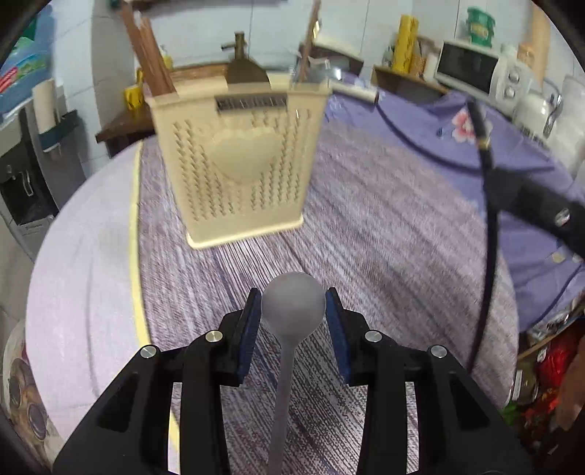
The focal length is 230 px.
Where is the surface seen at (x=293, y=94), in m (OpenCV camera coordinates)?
(0.000, -0.104, 0.142)

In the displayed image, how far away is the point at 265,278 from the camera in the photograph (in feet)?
0.682

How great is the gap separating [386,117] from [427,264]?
62.4 cm

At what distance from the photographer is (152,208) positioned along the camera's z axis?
0.259m

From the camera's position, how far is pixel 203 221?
205 mm

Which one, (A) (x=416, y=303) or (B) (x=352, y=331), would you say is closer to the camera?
(B) (x=352, y=331)

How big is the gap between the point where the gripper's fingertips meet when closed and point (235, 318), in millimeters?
45

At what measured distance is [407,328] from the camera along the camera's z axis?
0.179m

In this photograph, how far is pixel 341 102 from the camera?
678 millimetres

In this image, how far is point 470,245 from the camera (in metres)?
0.265

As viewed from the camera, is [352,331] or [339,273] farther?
[339,273]

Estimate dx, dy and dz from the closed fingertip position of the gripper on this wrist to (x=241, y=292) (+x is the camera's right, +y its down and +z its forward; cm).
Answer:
(-4.5, 1.6, 6.5)

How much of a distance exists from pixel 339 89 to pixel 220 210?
0.690m

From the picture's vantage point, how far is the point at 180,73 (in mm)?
507

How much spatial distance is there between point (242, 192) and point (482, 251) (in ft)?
1.165

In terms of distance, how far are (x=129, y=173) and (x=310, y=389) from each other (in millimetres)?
415

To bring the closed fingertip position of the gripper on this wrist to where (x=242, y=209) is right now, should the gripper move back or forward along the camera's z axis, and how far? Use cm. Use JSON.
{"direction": "forward", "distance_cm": 7.9}

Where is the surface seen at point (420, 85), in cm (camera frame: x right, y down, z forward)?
(64.2, -75.7, 80.5)

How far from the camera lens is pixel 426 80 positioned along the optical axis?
672 millimetres

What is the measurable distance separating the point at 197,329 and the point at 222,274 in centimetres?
6.0

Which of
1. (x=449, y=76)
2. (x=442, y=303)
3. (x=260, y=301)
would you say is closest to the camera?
(x=260, y=301)

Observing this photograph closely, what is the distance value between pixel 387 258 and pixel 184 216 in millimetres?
217

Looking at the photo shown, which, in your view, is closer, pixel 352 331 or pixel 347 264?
pixel 352 331

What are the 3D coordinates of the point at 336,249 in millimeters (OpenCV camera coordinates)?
(48, 15, 241)

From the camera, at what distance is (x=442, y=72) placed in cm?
63.3

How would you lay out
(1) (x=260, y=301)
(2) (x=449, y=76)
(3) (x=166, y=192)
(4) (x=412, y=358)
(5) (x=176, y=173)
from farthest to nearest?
1. (2) (x=449, y=76)
2. (3) (x=166, y=192)
3. (5) (x=176, y=173)
4. (1) (x=260, y=301)
5. (4) (x=412, y=358)

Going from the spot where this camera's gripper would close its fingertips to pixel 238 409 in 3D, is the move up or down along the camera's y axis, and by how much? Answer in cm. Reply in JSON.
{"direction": "down", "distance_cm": 9.2}
